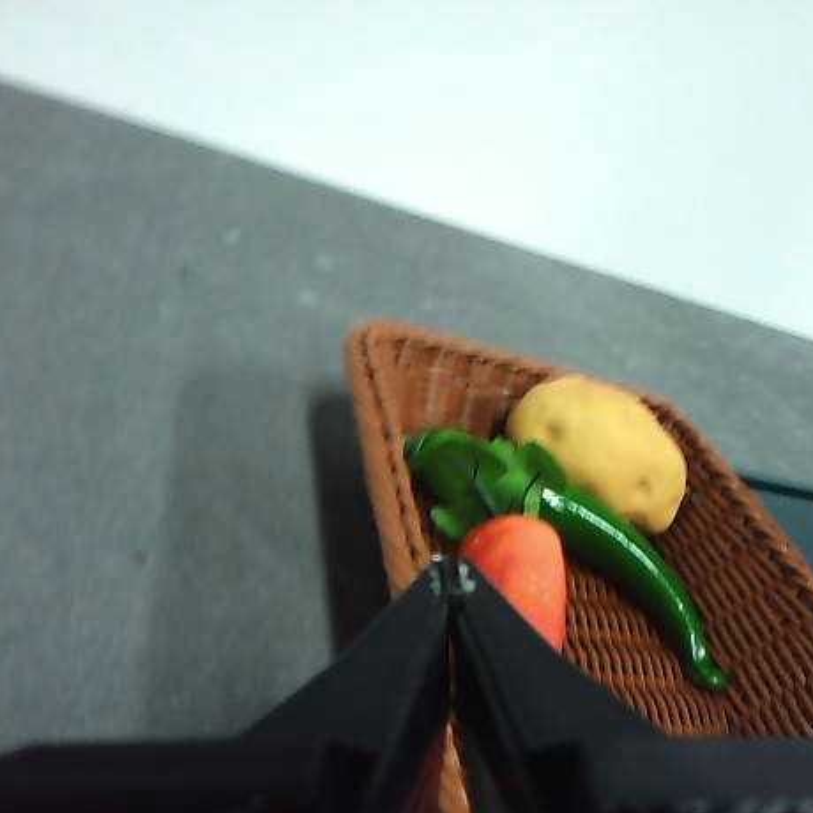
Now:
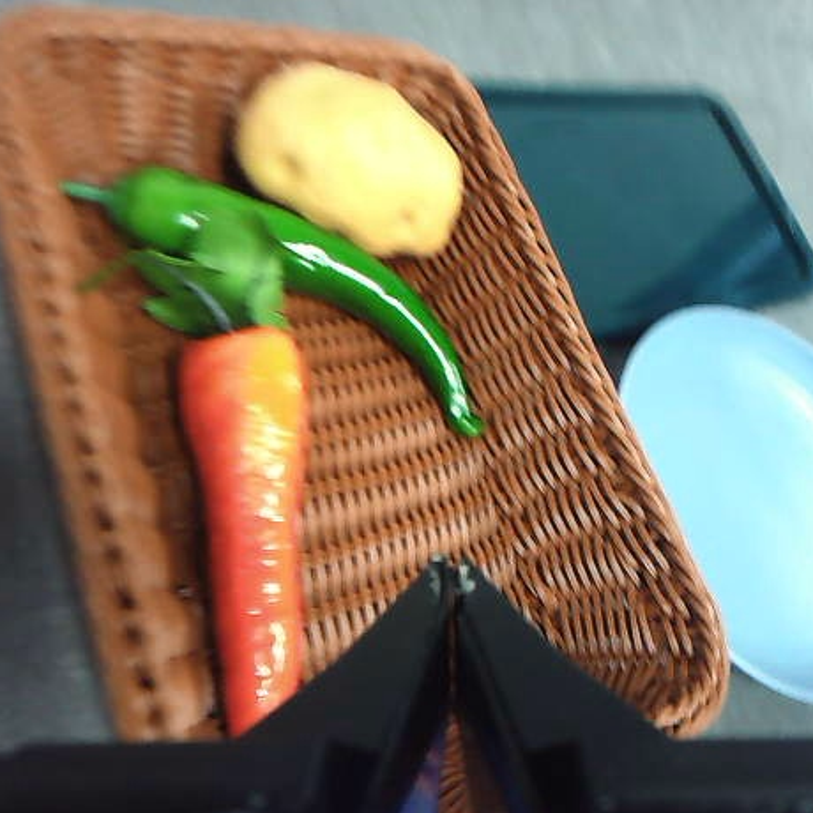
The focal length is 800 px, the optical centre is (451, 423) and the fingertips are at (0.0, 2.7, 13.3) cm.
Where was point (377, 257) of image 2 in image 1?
[618, 515]
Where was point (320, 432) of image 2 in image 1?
[568, 646]
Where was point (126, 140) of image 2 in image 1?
[426, 417]
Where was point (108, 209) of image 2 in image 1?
[411, 447]
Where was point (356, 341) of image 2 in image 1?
[600, 594]
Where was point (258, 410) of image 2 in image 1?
[526, 570]
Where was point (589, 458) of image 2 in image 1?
out of view
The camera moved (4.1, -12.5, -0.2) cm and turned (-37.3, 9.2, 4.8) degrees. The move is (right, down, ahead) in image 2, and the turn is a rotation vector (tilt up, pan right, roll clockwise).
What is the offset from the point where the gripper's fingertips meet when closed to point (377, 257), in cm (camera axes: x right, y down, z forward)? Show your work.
Match in image 1: (618, 515)
Lens distortion: small
Without the rotation = (618, 515) rotated by (37.3, -9.2, -4.8) degrees = (482, -61)
Shift in y = -61 - 257 = -318 px
Pixels from centre = -61 - 423 = -484 px
Depth = (focal length * move down - pixels from centre * move ahead) / shift = (800 * (-12.5) - (-484) * (-0.2)) / (-318) = (-10000 - 96.8) / (-318) = -10096.8 / (-318) = 31.8 cm
Right of the camera = (x - centre x) * depth / focal length = (377 - 451) * 31.8 / 800 = -2.9 cm
Down from the camera = (y - centre y) * depth / focal length = (257 - 423) * 31.8 / 800 = -6.6 cm
From the fingertips = (right, down, depth) - fingertips = (-2.9, -6.6, 31.8) - (0.0, 2.7, 13.3) = (-2.9, -9.3, 18.5) cm
Would the fingertips close on that exact spot? no
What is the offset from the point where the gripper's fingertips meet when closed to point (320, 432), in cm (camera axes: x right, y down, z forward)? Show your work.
Match in image 1: (568, 646)
Lens distortion: small
Without the rotation = (568, 646) rotated by (37.3, -9.2, -4.8) degrees = (432, 99)
Shift in y = 99 - 432 = -333 px
Pixels from centre = 99 - 423 = -324 px
Depth = (focal length * move down - pixels from centre * move ahead) / shift = (800 * (-12.5) - (-324) * (-0.2)) / (-333) = (-10000 - 64.8) / (-333) = -10064.8 / (-333) = 30.2 cm
Right of the camera = (x - centre x) * depth / focal length = (320 - 451) * 30.2 / 800 = -4.9 cm
Down from the camera = (y - centre y) * depth / focal length = (432 - 423) * 30.2 / 800 = 0.3 cm
From the fingertips = (right, down, depth) - fingertips = (-4.9, 0.3, 30.2) - (0.0, 2.7, 13.3) = (-4.9, -2.4, 16.9) cm
Would the fingertips close on that exact spot? no
